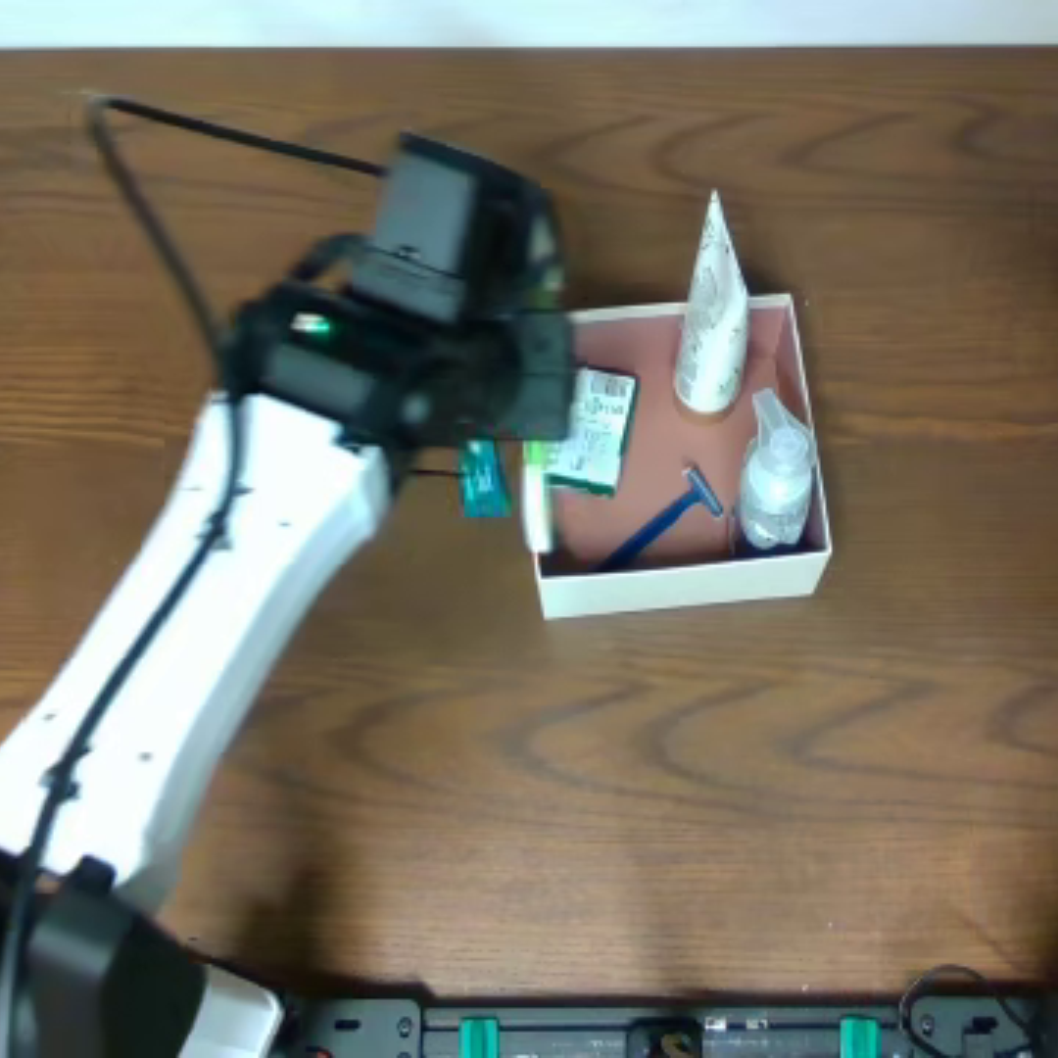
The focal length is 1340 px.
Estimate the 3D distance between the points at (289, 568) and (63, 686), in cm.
8.3
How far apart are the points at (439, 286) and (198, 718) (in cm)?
20.6
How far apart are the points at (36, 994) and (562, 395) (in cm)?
36.6
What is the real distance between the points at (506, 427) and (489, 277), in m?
0.116
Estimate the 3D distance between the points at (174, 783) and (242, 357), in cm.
16.0
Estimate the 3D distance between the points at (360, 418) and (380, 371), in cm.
2.2
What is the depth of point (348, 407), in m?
0.493
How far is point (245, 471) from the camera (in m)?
0.478
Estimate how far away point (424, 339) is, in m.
0.512
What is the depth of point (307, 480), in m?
0.479
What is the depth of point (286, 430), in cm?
48.7
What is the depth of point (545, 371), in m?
0.669
